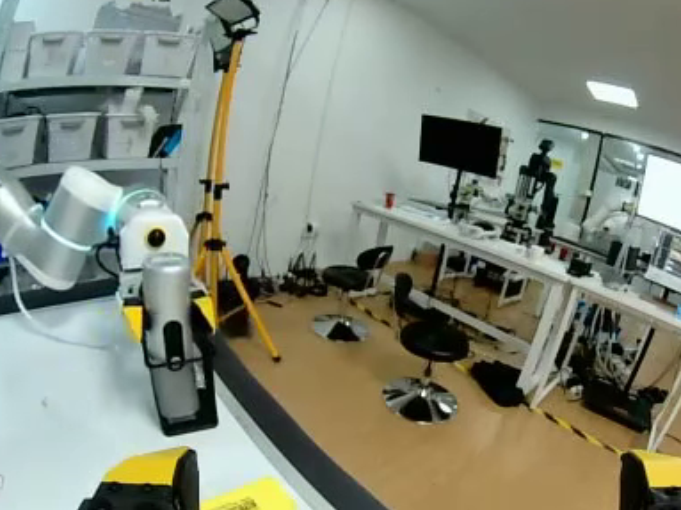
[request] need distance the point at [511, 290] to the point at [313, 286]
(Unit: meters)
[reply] Around 1.96 m.
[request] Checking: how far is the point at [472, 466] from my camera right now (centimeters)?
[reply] Around 128 cm.
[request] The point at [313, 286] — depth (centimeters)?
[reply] Around 290 cm.
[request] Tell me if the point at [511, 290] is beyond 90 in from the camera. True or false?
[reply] True.
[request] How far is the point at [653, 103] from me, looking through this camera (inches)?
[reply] Around 117 in.
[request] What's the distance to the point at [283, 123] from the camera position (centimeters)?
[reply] Around 271 cm.
